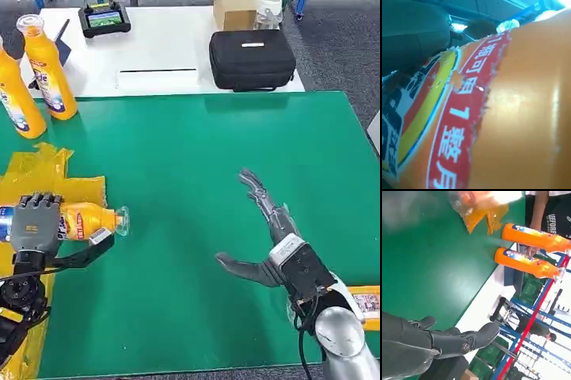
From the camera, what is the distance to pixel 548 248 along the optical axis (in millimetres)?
729

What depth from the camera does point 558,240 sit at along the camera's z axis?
27.55 inches

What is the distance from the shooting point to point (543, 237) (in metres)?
0.73

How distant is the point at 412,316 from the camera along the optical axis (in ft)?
1.59

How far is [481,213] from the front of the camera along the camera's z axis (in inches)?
22.99
